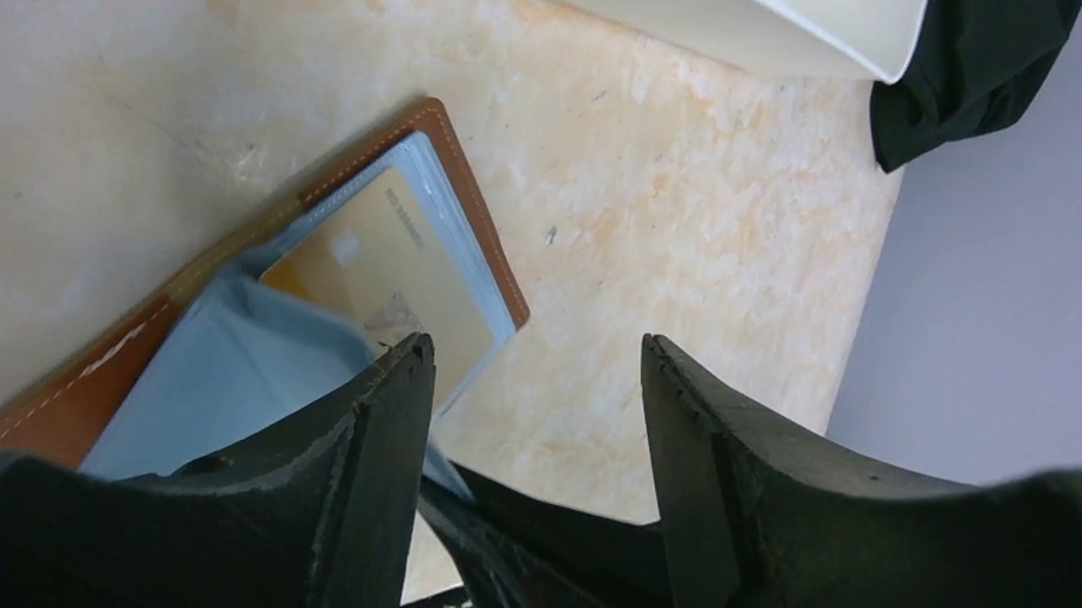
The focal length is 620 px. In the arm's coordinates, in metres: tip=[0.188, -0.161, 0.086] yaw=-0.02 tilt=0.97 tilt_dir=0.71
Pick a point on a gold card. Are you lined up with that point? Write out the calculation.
Gold card: at (370, 266)
Spot straight below the gripper: (364, 281)
Error right in the image ≈ 0.003 m
Error up in the image ≈ 0.004 m
Image right, in the arm's axes = (cos(yaw), sin(yaw)) = (cos(-0.02), sin(-0.02)) = (1.000, -0.020)
Image up, in the arm's axes = (-sin(yaw), cos(yaw)) = (0.020, 1.000)
Move = error right × image right + error up × image up = 0.003 × (1.000, -0.020) + 0.004 × (0.020, 1.000) = (0.003, 0.004) m
Target = tip + move = (0.188, -0.161) + (0.003, 0.004) = (0.191, -0.157) m
Length of the move = √(0.003² + 0.004²) = 0.005 m
Lined up (within 0.02 m)? 0.005 < 0.02, so yes
